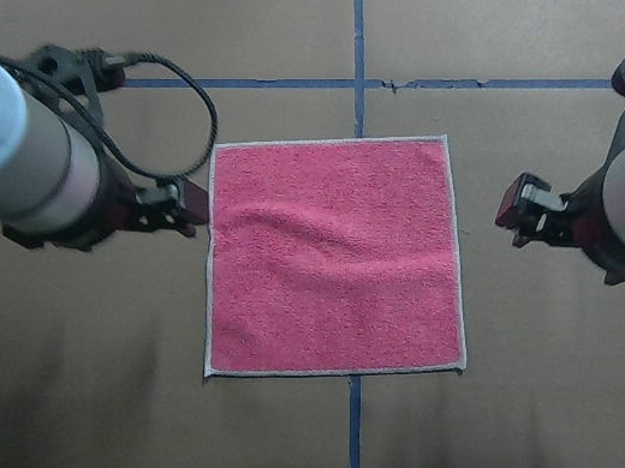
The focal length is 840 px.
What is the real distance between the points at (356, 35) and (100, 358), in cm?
42.6
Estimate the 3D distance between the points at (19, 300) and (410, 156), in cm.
41.0
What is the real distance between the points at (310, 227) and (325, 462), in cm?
22.2
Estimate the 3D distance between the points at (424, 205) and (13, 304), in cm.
41.3
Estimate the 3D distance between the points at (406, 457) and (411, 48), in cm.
42.4
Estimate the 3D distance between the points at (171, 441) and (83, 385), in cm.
10.0
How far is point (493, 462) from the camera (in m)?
0.763
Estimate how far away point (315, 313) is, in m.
0.808
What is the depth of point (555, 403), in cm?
78.5
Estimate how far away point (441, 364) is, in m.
0.791
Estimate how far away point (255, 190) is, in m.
0.852
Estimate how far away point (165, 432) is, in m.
0.768
